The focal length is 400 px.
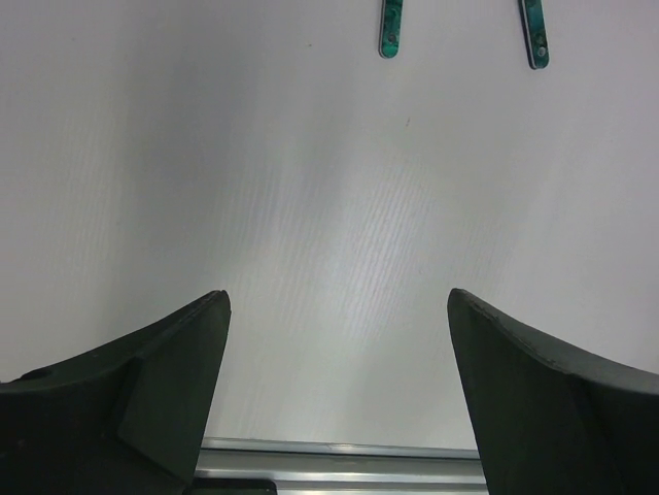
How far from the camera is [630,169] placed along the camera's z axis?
1.143 ft

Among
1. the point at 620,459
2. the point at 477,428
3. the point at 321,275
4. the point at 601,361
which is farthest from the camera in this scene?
the point at 321,275

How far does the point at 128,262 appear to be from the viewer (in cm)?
26.9

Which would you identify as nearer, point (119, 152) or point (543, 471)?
point (543, 471)

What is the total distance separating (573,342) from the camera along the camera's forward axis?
386 millimetres

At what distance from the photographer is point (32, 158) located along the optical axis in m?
0.240

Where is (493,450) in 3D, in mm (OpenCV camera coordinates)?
(42, 53, 105)

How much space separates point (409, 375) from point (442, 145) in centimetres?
19.5

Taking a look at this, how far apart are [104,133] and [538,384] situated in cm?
26.5

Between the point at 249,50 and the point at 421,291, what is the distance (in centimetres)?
21.7

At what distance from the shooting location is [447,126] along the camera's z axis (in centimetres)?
29.7

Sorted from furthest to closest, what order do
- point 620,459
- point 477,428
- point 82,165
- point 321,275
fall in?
point 321,275
point 82,165
point 477,428
point 620,459

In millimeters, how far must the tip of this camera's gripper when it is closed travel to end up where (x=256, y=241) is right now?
150

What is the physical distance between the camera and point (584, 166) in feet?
1.101

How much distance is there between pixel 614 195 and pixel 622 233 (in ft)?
0.131

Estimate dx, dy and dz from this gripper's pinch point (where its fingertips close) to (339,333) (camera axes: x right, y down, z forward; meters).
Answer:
(0.003, 0.049, 0.173)

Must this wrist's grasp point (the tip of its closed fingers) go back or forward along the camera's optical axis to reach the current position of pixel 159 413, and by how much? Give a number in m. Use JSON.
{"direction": "back", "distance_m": 0.057}

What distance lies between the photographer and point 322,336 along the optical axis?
320mm

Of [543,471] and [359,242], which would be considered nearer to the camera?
[543,471]

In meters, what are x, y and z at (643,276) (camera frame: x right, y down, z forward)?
(0.299, 0.028, 0.386)

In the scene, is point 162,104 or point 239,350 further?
point 239,350

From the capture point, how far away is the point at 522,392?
0.088m

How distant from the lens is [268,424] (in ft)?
1.082

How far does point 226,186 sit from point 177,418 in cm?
19.2

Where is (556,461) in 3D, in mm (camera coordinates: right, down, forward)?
(42, 40, 75)

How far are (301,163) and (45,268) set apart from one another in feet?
0.592

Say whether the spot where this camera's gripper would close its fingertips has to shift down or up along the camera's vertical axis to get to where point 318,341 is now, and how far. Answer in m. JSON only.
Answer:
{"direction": "down", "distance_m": 0.055}
